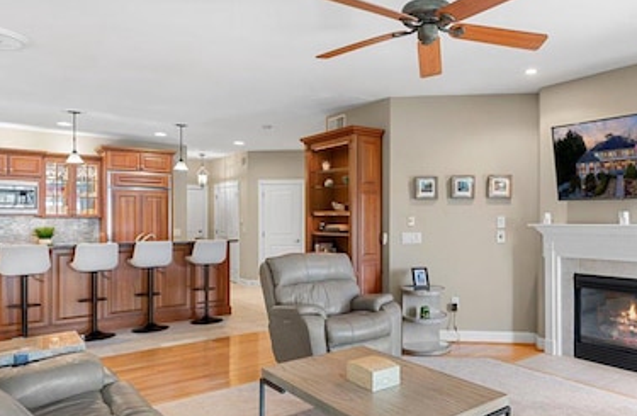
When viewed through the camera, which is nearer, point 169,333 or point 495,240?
point 495,240

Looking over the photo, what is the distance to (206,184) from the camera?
1070 centimetres

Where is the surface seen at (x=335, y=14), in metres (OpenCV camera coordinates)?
(0.13, -1.24, 3.11)

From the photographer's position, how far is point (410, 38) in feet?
11.2

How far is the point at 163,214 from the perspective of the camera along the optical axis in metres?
8.41

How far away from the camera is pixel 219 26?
3449mm

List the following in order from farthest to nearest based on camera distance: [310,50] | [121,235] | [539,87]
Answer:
[121,235]
[539,87]
[310,50]

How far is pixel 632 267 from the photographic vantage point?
3789 millimetres

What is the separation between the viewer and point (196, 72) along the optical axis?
4570 mm

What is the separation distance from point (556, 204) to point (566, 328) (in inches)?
47.3

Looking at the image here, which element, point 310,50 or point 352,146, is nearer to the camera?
point 310,50

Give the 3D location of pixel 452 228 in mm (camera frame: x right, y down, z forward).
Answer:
(1469, 220, 5059)

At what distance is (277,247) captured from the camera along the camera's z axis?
30.6ft

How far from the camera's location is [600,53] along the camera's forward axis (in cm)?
350

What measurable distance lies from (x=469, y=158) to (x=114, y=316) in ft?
15.1

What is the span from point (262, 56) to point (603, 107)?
9.83 feet

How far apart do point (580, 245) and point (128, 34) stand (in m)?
4.05

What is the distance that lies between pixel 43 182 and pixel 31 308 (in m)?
2.65

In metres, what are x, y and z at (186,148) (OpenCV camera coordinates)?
(-2.26, -1.06, 9.18)

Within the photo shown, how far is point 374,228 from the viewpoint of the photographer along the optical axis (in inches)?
210

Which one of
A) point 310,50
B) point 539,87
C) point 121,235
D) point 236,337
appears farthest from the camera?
point 121,235

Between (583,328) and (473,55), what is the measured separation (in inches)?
108

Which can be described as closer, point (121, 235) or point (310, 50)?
point (310, 50)
